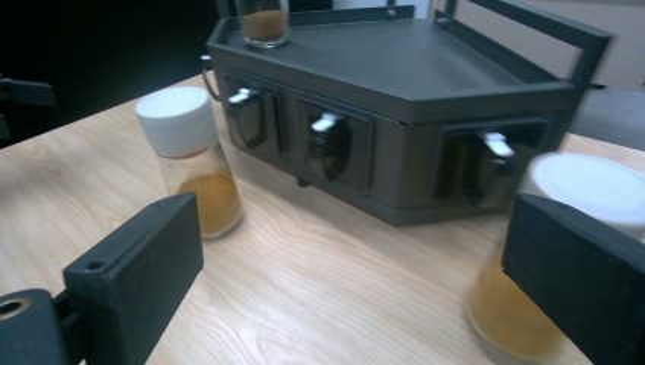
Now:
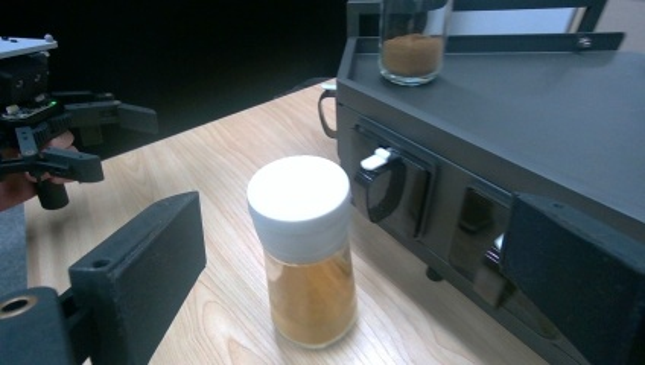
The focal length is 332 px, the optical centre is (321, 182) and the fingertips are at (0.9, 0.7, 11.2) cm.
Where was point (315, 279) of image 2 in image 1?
[206, 186]
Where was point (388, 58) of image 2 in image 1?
[248, 28]
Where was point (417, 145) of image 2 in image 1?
[266, 80]
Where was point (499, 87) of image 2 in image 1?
[333, 44]
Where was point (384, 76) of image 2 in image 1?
[248, 44]
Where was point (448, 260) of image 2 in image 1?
[304, 165]
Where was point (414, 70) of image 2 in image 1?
[267, 35]
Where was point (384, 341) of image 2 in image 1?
[265, 226]
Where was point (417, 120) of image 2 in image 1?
[264, 62]
